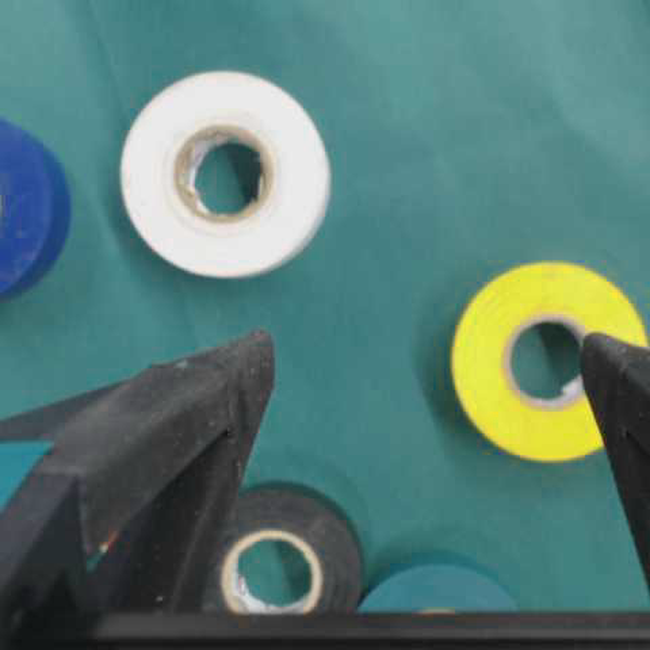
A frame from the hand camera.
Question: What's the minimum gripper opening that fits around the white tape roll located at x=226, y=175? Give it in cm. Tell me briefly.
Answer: Best guess: 7.8 cm.

